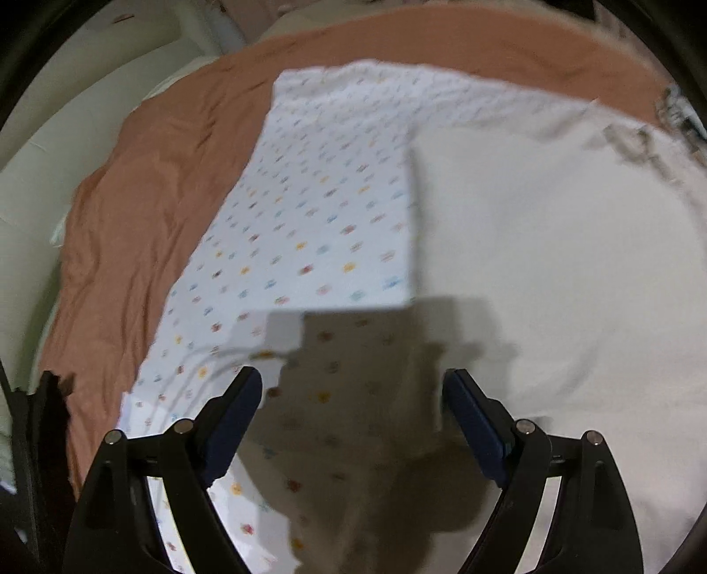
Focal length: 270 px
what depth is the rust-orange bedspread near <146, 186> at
31 cm

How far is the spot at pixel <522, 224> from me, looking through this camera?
15 cm

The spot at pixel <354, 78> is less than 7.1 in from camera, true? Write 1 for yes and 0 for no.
0

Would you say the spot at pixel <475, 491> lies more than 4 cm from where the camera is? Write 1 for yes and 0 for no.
1

